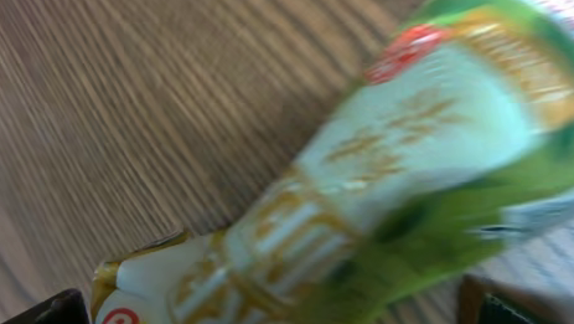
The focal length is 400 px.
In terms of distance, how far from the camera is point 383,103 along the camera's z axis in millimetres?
70

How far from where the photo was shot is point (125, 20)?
0.163 m

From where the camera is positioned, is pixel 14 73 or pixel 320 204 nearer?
pixel 320 204

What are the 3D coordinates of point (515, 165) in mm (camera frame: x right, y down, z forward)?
(38, 1, 67)

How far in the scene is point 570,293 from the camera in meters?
0.101

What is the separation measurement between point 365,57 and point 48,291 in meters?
0.151

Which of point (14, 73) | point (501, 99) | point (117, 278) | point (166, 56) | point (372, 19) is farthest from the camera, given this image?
point (14, 73)

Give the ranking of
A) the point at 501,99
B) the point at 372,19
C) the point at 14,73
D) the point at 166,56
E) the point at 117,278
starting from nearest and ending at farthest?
the point at 501,99 < the point at 117,278 < the point at 372,19 < the point at 166,56 < the point at 14,73

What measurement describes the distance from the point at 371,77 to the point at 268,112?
65 millimetres

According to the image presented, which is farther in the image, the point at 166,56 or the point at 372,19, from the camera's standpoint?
the point at 166,56

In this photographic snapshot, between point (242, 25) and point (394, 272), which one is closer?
point (394, 272)

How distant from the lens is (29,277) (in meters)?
0.164

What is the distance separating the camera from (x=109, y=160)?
157 millimetres

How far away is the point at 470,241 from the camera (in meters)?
0.079

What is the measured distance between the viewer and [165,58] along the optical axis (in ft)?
0.505

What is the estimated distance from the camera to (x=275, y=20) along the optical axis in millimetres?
140

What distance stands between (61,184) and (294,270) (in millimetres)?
134

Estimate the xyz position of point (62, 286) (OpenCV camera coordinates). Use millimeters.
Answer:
(-89, 49, 157)

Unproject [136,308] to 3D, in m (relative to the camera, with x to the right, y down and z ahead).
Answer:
(-0.030, 0.029, 0.080)

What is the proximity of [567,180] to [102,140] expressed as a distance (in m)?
0.152

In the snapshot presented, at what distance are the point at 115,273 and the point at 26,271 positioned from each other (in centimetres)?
10.8

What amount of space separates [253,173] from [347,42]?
5.2 centimetres

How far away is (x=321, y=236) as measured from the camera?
2.73 inches
